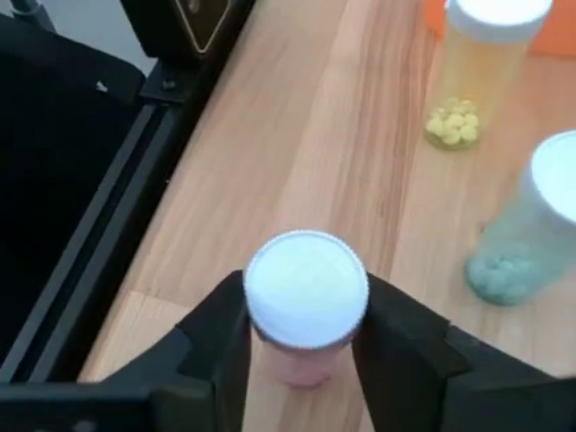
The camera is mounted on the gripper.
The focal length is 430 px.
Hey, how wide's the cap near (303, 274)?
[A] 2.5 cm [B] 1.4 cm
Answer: [A] 2.5 cm
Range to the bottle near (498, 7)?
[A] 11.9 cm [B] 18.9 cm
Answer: [A] 11.9 cm
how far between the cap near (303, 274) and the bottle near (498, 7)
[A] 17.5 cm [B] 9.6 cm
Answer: [B] 9.6 cm
